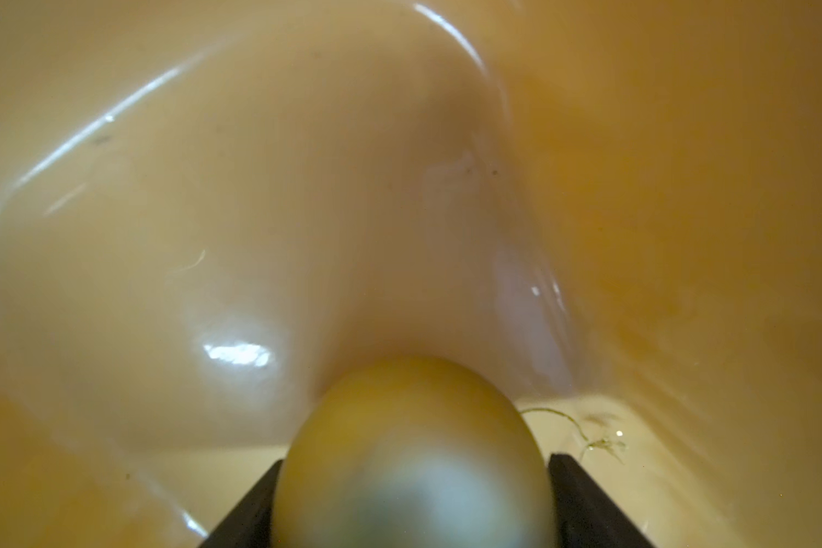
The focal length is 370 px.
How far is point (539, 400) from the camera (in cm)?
11.3
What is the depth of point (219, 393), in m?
0.10
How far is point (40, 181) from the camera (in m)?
0.08
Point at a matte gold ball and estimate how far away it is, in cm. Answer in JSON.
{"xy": [414, 513], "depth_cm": 6.7}
